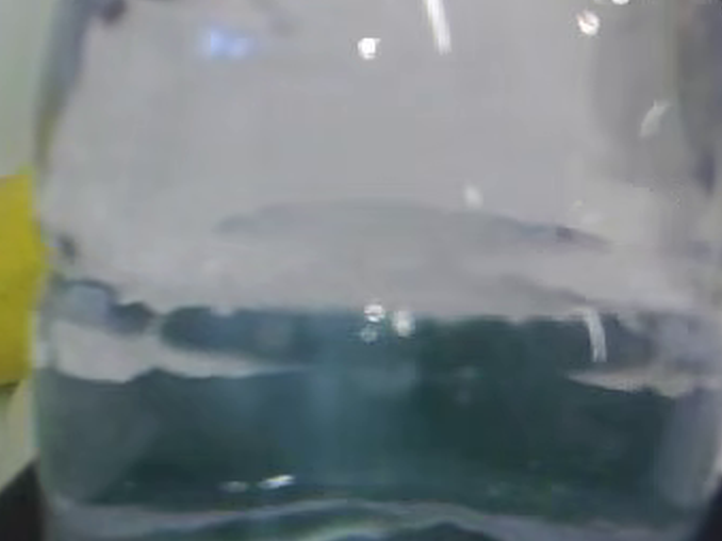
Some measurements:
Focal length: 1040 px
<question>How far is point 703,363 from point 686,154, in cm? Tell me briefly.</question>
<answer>Looks like 8.7 cm.</answer>
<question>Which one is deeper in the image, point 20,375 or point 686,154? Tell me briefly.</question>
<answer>Point 686,154 is more distant.</answer>
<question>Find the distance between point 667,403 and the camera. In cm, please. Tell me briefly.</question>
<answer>Its depth is about 22.8 cm.</answer>
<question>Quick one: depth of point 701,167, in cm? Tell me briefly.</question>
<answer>It's 30.2 cm away.</answer>
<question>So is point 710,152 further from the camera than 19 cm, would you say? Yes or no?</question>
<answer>yes</answer>
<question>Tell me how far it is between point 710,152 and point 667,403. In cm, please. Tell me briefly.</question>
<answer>roughly 10.6 cm</answer>
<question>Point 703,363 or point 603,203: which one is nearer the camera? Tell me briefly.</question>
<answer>That would be point 703,363.</answer>
